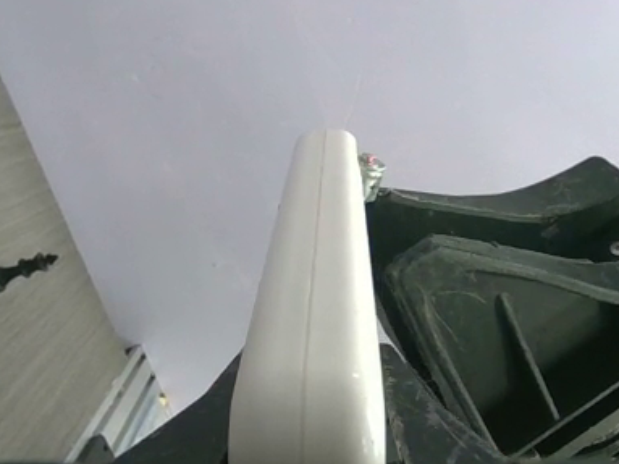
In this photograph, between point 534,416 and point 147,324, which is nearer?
point 534,416

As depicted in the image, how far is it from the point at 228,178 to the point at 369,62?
0.691ft

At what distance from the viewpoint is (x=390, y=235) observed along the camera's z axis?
19.3 cm

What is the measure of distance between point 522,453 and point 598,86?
0.715 metres

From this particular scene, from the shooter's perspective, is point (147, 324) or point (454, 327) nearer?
point (454, 327)

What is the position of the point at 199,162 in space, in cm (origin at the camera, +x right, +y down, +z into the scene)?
(-12.8, -8.0, 82.5)

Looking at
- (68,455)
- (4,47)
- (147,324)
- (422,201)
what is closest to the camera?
(422,201)

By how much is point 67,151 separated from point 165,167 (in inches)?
4.46

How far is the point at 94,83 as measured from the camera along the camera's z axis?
2.637 feet

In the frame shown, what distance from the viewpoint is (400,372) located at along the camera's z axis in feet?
0.376

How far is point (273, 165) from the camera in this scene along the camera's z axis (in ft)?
2.716

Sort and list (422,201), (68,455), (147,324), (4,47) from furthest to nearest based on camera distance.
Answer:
(147,324) > (4,47) > (68,455) > (422,201)

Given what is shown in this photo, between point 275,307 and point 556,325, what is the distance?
0.130m

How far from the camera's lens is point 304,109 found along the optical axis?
2.675ft

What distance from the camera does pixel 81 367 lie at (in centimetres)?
72.1

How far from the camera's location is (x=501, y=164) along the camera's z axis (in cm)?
83.2

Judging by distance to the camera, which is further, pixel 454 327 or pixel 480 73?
pixel 480 73

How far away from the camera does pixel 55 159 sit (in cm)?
81.8

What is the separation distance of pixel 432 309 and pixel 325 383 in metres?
0.096

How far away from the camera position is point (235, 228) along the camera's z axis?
843mm

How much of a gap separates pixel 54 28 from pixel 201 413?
784 mm

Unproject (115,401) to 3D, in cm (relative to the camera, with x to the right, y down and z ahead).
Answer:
(-21.0, 18.5, 75.5)

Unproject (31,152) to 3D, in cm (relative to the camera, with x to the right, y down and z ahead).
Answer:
(-30.8, -8.7, 78.6)
